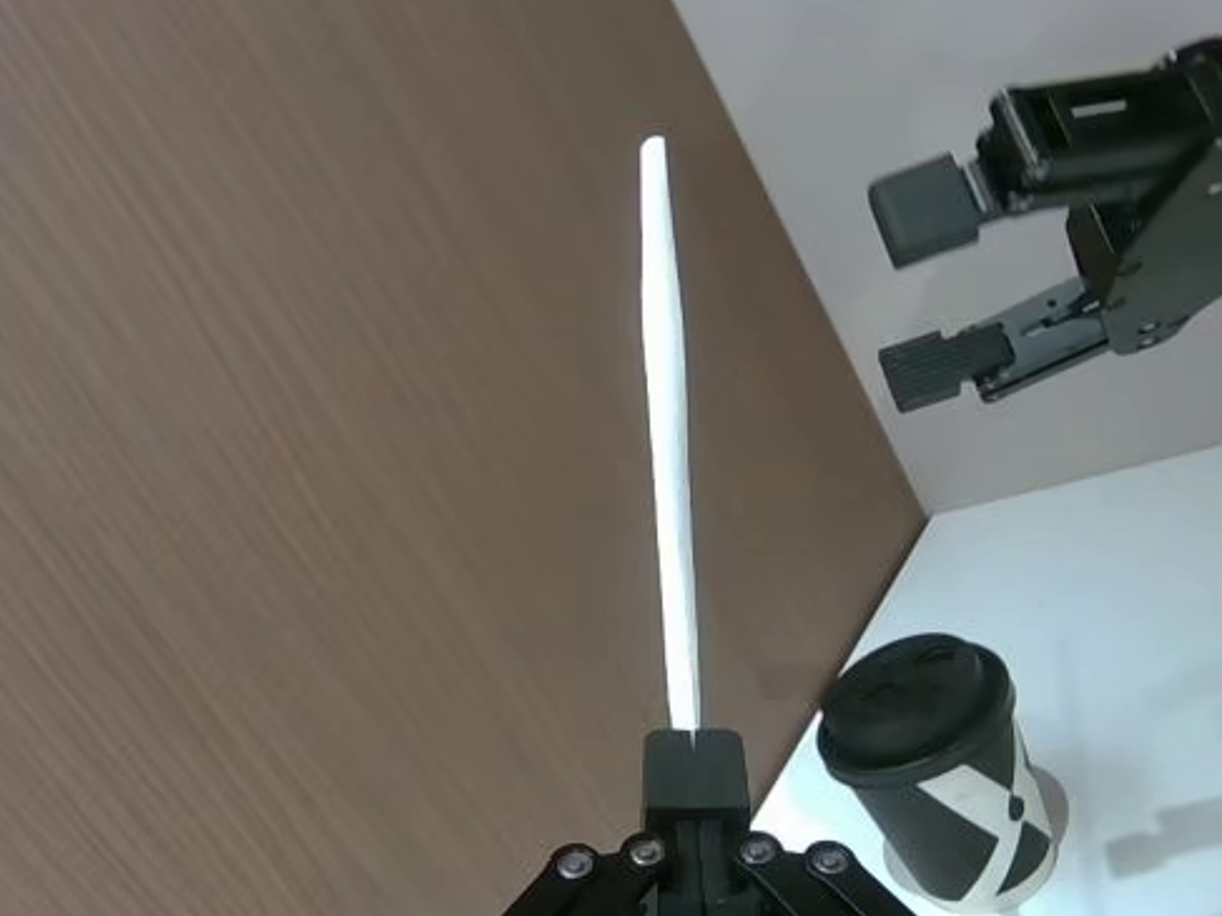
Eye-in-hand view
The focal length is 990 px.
The cup at <917, 729> measures 7.0cm across.
The real-world length of the cup at <917, 729> comes to approximately 12.2cm.
The camera depth at the cup at <917, 729> is 40.0cm.
